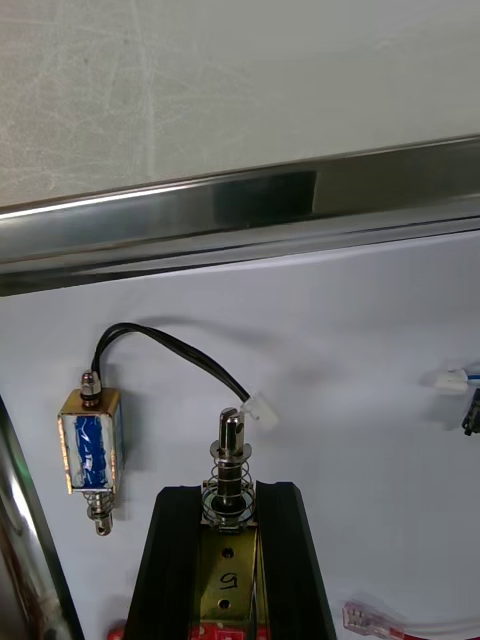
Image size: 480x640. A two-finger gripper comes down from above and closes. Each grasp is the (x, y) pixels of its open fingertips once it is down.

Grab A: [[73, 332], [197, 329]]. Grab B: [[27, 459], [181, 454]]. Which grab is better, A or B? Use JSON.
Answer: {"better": "B", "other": "misses"}

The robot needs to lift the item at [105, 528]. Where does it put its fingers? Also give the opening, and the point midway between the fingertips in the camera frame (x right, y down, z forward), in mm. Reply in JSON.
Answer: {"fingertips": [[46, 451], [158, 457]], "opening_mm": 38, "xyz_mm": [-43, 48, 130]}

